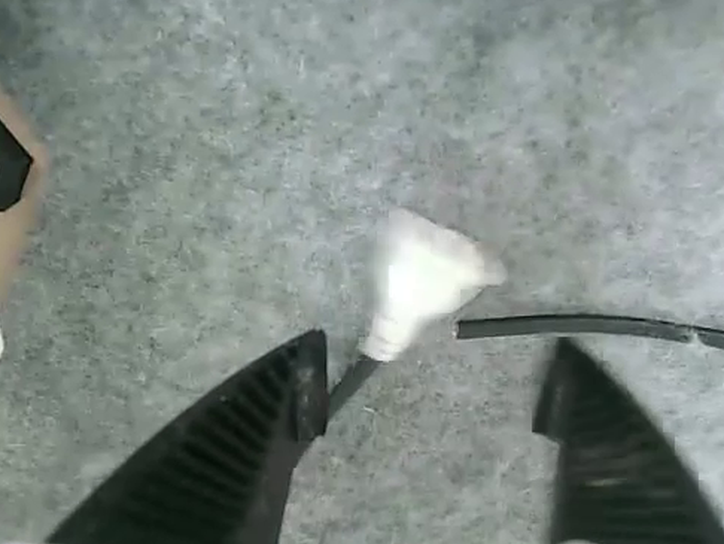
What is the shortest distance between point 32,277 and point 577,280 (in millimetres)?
146

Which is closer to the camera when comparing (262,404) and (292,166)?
(262,404)

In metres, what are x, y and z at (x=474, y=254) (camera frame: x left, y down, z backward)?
(-0.030, -0.005, -0.181)

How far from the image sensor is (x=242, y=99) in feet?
0.506

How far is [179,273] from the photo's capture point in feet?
0.586

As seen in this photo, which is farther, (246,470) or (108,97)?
(108,97)

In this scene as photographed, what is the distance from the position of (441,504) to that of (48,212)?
155 mm

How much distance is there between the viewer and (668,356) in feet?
0.675

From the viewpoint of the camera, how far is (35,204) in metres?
0.165

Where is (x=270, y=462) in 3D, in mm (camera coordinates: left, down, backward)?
(13, 28, -100)

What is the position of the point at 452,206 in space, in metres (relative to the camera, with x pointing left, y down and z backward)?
(-0.023, -0.017, -0.173)

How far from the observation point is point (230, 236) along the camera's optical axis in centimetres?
17.4

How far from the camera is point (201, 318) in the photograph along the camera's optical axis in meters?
0.187

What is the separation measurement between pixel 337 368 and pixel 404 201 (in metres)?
0.057

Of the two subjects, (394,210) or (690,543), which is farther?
(394,210)

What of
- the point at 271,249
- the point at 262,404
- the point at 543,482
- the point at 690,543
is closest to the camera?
the point at 690,543

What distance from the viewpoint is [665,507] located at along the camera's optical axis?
88 mm

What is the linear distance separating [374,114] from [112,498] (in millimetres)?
103

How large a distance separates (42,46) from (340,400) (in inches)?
4.89

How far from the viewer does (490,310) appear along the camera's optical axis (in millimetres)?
192

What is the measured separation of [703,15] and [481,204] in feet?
0.216

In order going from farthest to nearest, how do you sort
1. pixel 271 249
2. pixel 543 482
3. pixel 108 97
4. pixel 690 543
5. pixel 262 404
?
pixel 543 482 → pixel 271 249 → pixel 108 97 → pixel 262 404 → pixel 690 543

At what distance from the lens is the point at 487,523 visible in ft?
0.794
